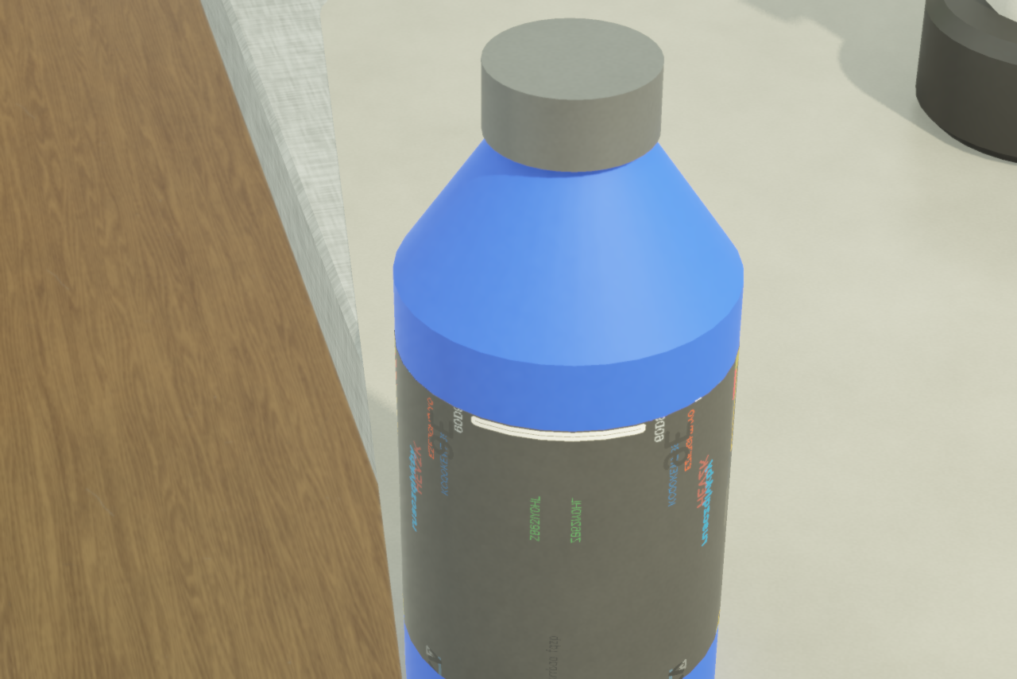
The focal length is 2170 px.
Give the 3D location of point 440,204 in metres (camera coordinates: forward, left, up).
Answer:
(0.370, 0.012, 0.023)

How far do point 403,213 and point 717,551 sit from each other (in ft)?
0.662

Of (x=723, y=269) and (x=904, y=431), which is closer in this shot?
(x=723, y=269)

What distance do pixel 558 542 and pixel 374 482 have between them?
1634 mm

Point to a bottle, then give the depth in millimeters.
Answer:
[566,380], 353 millimeters

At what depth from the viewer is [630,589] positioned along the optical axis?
0.380 metres

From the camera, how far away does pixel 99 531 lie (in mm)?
1937

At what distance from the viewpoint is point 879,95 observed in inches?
24.80

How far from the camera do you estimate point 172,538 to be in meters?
1.929

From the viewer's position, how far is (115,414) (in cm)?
208.6

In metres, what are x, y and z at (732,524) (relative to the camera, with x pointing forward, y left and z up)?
(0.464, -0.048, -0.040)

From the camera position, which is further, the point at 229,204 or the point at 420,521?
the point at 229,204

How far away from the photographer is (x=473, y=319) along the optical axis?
1.168 feet

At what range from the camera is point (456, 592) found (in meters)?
0.387

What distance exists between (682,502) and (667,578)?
1.6cm

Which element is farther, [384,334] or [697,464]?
[384,334]

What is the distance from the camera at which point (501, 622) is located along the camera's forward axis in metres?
0.385

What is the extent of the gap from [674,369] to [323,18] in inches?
13.43
